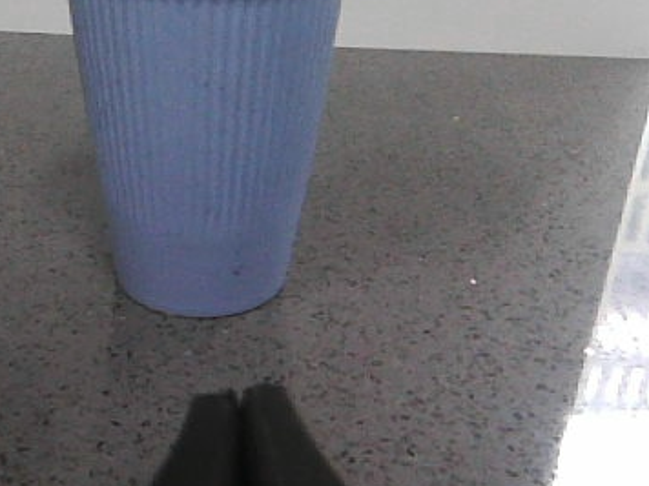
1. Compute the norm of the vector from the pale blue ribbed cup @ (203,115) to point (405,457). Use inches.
The distance is about 4.0 inches.
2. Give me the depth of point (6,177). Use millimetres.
The camera is 353 millimetres from point (6,177).
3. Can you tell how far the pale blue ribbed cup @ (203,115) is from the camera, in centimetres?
It's 23.0 centimetres away.
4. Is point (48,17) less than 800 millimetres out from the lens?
yep
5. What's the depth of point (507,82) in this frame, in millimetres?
It's roughly 501 millimetres from the lens.
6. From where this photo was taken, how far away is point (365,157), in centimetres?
40.5 centimetres or so.
